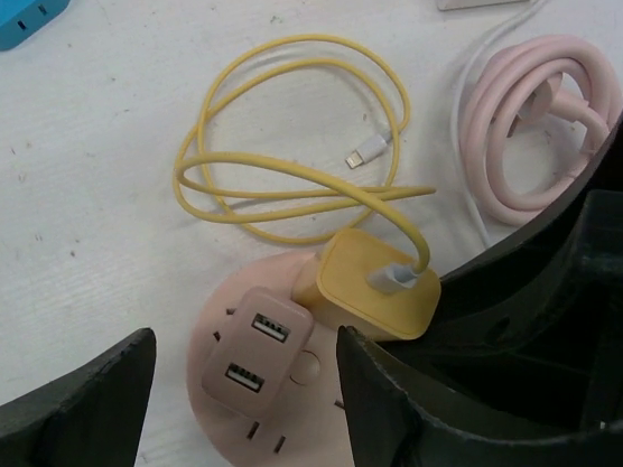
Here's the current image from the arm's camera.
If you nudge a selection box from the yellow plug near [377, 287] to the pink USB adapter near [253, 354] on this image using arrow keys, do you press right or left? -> left
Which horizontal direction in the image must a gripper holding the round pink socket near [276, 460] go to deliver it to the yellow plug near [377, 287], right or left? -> right
